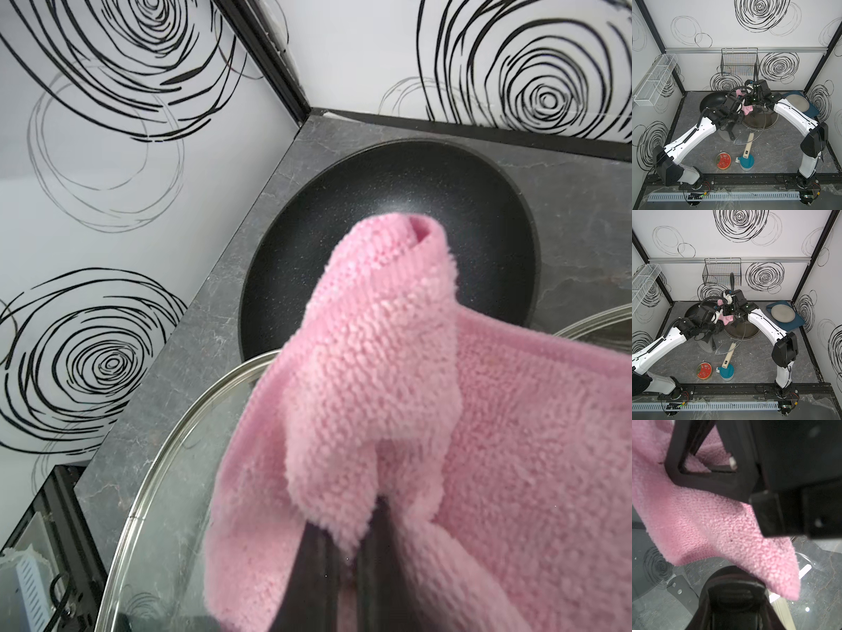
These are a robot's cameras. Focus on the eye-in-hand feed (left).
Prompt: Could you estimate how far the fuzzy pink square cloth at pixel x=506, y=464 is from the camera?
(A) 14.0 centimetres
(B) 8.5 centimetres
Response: (B)

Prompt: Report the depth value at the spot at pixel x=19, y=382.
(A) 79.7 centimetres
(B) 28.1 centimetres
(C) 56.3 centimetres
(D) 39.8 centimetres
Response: (C)

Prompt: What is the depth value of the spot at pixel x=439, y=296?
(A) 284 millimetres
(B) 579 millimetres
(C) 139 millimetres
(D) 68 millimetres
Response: (D)

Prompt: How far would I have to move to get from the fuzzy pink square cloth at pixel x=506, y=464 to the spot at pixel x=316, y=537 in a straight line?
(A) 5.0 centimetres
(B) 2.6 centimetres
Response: (A)

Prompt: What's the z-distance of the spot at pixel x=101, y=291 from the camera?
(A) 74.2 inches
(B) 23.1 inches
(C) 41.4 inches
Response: (B)

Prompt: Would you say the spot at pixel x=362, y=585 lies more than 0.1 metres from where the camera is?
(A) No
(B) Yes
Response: (A)

